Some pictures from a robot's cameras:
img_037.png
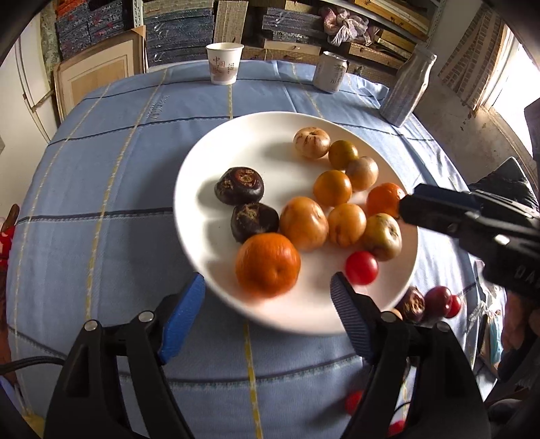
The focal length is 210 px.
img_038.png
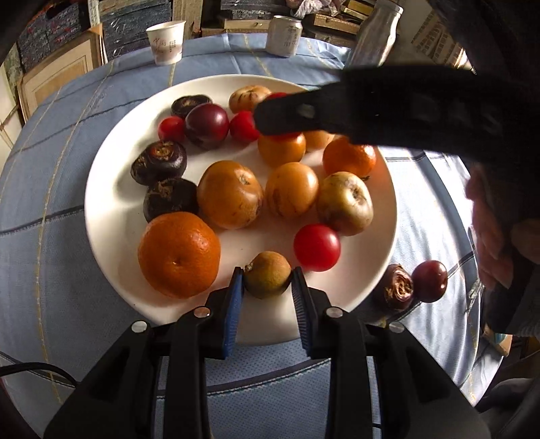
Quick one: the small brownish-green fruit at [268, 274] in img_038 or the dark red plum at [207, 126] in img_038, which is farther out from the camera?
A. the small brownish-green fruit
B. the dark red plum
B. the dark red plum
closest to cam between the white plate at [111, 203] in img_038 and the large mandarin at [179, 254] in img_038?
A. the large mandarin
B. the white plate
A. the large mandarin
